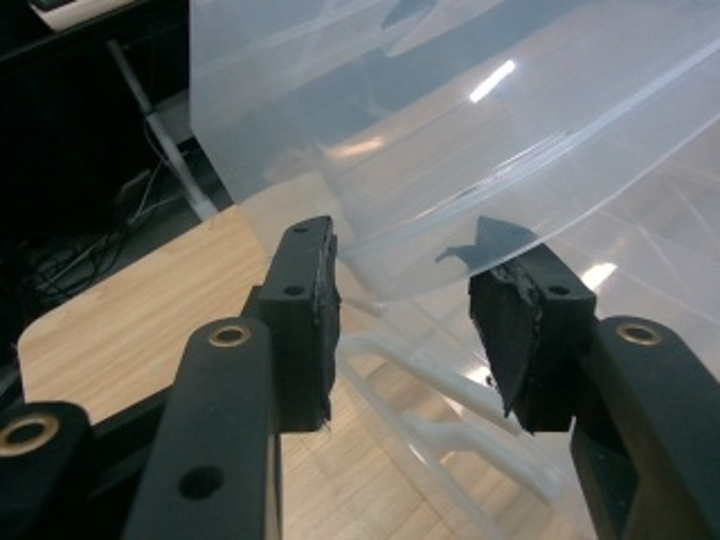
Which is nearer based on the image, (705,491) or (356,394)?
(705,491)

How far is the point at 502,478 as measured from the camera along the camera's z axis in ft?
0.82

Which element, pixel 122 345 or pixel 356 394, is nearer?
pixel 356 394

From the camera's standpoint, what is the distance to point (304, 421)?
8.8cm

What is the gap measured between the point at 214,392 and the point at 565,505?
9.08 inches

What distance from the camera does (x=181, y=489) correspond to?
5.1 cm

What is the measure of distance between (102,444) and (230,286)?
0.36 metres

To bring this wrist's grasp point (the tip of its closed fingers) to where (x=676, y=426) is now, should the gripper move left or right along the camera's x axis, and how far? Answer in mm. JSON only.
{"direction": "right", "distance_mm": 25}

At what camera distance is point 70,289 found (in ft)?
5.22

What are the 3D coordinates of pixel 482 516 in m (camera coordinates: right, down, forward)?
(0.061, 0.123, 0.240)

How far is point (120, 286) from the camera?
1.483 ft

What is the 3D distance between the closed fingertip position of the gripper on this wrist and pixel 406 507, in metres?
0.18

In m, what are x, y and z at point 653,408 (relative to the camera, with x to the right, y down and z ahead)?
(0.037, 0.017, 0.060)

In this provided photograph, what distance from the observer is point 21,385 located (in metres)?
1.31

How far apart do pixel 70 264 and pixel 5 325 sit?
0.39m

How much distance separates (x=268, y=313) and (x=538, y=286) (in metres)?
0.05

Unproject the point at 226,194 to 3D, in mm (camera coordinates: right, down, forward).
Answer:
(-489, -277, 1794)

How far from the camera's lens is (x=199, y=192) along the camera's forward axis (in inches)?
67.52

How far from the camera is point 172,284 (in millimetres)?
437

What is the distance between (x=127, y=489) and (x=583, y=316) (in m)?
0.07

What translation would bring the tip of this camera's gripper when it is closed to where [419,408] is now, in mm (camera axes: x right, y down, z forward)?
(23, 76, 178)

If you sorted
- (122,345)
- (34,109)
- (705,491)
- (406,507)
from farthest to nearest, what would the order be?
(34,109), (122,345), (406,507), (705,491)

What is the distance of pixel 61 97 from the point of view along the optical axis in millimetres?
1697

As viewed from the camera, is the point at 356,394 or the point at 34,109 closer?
the point at 356,394

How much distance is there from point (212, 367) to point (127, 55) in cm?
189.3

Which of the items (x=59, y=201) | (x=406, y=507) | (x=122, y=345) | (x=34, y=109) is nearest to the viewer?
(x=406, y=507)

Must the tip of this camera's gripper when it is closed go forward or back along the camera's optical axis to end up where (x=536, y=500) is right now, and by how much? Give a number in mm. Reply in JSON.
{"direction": "forward", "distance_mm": 127}
